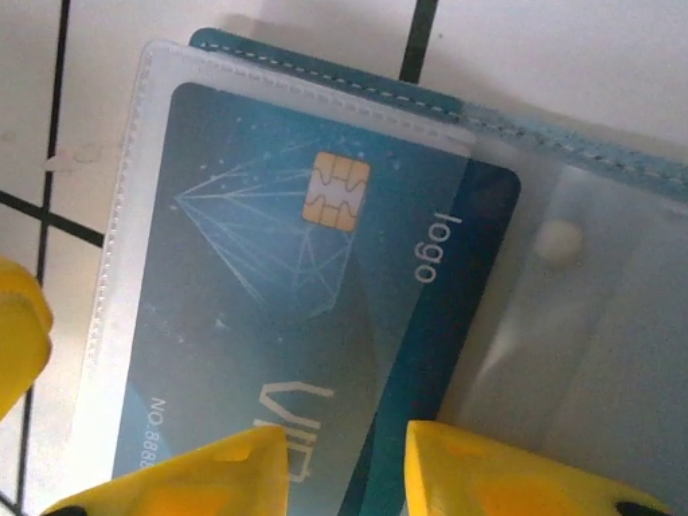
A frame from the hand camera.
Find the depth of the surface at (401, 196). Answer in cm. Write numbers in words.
Eight centimetres
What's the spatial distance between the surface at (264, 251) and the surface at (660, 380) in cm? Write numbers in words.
Six centimetres
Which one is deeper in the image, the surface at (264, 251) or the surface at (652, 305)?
The surface at (264, 251)
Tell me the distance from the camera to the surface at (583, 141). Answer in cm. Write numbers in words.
Eight centimetres
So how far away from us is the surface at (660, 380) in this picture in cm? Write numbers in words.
Seven centimetres
